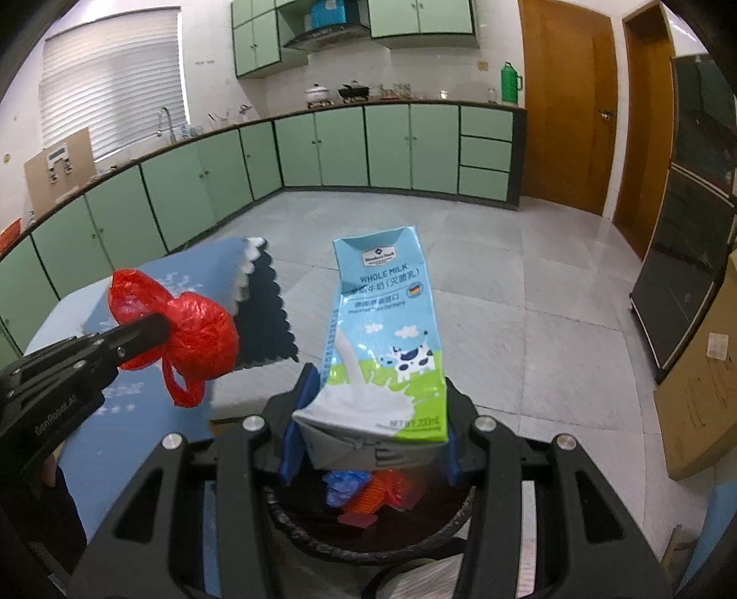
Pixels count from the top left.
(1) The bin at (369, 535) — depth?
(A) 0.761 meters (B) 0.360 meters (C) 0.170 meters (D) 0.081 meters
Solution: (B)
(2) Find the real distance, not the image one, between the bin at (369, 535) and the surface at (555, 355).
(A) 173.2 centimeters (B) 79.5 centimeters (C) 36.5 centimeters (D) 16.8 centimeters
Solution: (B)
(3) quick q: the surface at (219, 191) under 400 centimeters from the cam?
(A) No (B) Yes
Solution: (B)
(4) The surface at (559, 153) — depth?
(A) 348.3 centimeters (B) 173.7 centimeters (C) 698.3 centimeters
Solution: (B)
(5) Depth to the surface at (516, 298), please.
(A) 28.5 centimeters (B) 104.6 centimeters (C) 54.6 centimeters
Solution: (B)
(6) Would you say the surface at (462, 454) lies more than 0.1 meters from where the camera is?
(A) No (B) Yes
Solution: (A)
